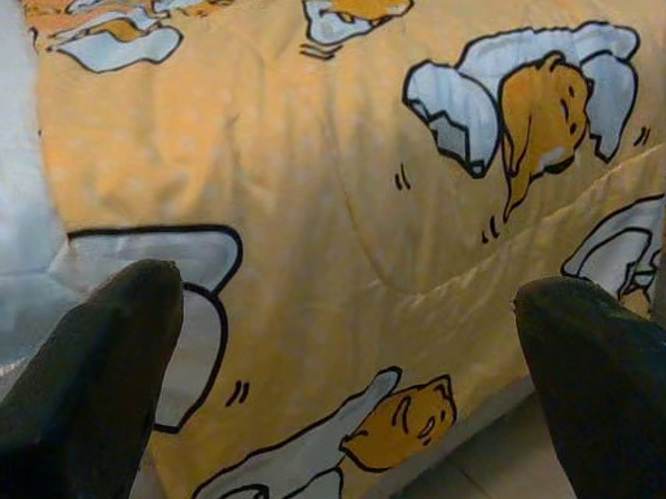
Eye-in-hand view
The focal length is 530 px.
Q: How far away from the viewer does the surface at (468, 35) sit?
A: around 0.538 m
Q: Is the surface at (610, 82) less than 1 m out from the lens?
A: yep
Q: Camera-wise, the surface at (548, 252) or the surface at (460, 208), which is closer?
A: the surface at (460, 208)
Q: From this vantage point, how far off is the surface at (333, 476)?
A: around 0.541 m
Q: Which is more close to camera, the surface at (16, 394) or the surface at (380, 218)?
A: the surface at (16, 394)
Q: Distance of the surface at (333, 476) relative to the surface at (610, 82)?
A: around 0.510 m
